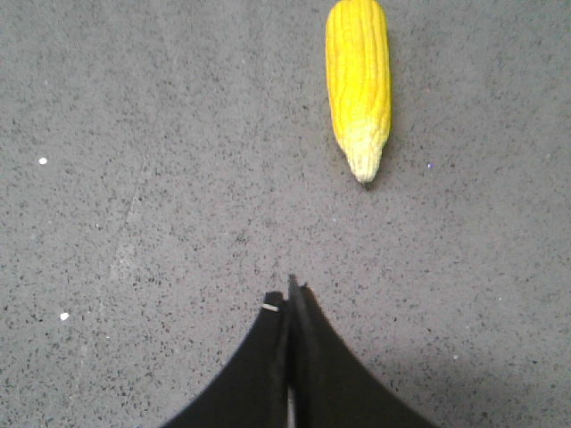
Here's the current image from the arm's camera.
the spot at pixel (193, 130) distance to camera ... 14 inches
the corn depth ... 13 inches
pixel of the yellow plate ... yellow plate not visible
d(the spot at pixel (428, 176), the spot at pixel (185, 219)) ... 7 inches
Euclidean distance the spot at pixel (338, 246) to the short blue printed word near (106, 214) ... can't see any short blue printed word
